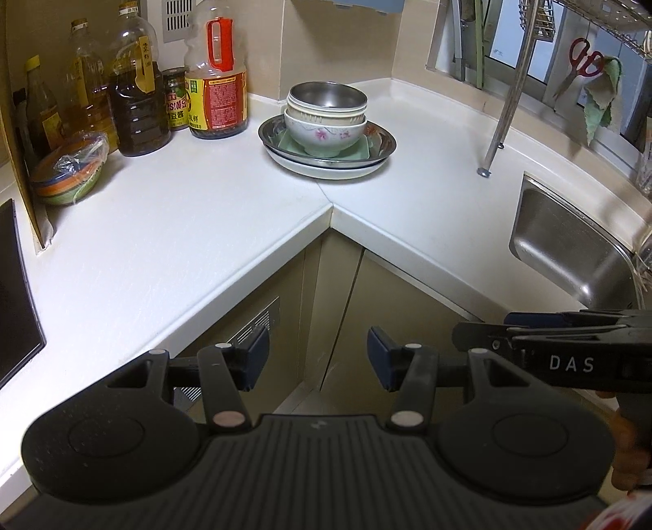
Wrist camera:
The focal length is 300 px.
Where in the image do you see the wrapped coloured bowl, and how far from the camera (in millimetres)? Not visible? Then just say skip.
(67, 173), 313 mm
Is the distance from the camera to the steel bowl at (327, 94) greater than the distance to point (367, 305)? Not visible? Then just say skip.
No
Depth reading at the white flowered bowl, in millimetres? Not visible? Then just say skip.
388 mm
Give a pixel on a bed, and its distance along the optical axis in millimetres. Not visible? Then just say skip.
skip
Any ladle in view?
No
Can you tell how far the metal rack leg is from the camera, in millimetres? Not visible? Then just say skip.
473 mm
